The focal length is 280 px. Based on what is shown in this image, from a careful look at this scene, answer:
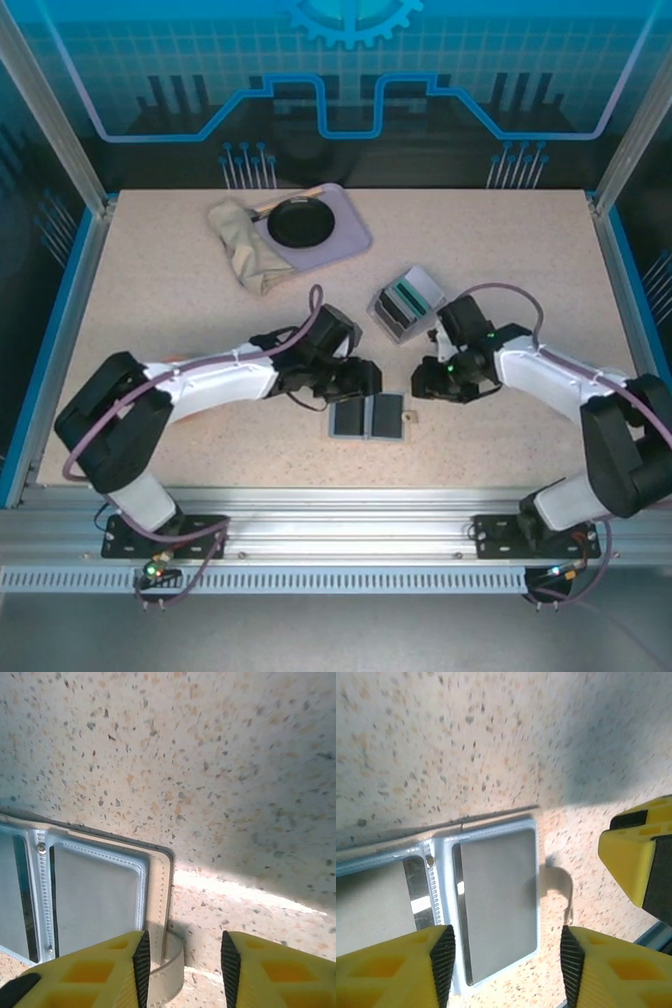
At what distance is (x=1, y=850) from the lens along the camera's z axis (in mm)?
166

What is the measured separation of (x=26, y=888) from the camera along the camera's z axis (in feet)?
0.55

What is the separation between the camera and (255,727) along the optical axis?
96mm

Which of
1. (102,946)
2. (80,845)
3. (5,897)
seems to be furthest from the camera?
(5,897)

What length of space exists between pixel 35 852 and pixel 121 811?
6.0 cm

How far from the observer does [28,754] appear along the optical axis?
0.481 ft

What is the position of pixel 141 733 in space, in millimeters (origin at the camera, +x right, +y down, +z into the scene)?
(-11, -45, 115)

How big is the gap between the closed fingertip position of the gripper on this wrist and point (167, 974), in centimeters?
4.1

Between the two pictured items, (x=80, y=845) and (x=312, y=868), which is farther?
(x=80, y=845)

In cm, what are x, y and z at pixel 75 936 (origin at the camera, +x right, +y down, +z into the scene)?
(-5.3, 5.6, 16.0)

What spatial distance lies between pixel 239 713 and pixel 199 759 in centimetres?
2.2

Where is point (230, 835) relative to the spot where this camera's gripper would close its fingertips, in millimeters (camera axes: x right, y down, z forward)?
(19, -37, 18)

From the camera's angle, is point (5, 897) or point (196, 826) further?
point (5, 897)

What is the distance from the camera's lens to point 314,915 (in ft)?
0.34

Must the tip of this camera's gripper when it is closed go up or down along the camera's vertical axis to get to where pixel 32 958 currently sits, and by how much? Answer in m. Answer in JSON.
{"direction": "down", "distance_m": 0.044}

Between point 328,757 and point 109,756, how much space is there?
0.09 metres

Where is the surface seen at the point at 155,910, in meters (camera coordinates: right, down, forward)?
(-0.006, 0.035, 0.136)

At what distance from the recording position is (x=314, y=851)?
98 millimetres

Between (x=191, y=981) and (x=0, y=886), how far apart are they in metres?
0.13

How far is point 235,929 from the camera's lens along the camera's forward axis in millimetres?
122

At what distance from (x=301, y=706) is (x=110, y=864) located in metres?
0.10

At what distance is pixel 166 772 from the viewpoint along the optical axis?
0.12 meters

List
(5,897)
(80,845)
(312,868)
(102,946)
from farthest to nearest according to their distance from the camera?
(5,897) → (80,845) → (312,868) → (102,946)

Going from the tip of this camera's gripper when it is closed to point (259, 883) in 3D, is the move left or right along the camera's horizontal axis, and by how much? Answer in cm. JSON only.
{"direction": "right", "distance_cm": 3.2}

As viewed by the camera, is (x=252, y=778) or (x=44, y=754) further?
(x=44, y=754)

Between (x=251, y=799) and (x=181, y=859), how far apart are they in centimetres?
4.1

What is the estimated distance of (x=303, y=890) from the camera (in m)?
0.10
